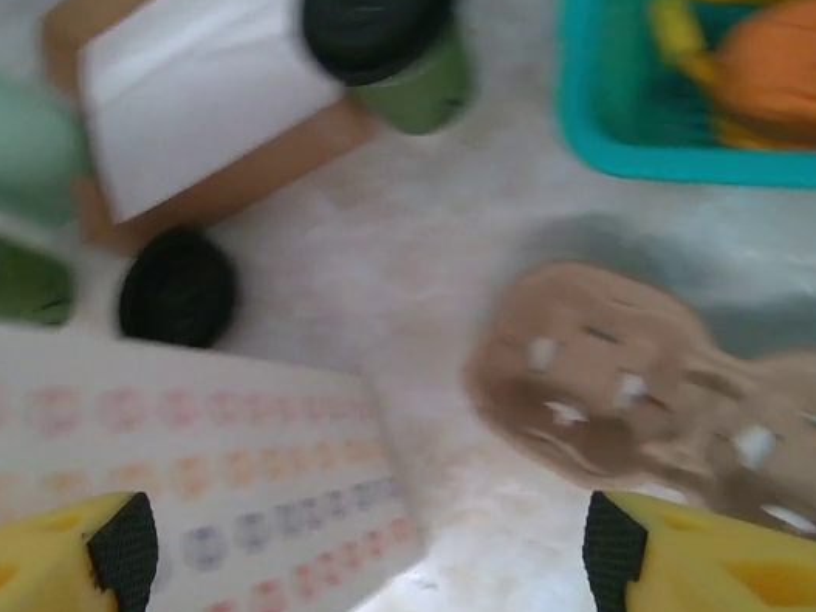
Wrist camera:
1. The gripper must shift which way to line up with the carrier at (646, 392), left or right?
Should be right.
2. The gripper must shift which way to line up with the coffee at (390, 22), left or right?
Should be right.
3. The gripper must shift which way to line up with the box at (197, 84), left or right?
Should be left.
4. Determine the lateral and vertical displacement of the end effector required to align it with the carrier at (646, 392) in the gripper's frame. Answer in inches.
The gripper should go 5.7 in right and 4.4 in down.
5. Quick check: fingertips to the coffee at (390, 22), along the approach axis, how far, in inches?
Looks like 9.3 in.
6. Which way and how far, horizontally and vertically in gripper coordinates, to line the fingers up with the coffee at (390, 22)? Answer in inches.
Aligning the claw with the coffee at (390, 22) in the gripper's own frame takes 0.4 in right and 2.5 in up.
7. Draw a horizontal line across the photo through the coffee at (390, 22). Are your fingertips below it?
Yes.
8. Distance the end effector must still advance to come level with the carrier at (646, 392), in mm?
I'd say 191 mm.
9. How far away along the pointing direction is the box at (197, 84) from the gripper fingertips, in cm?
I'd say 40.5 cm.
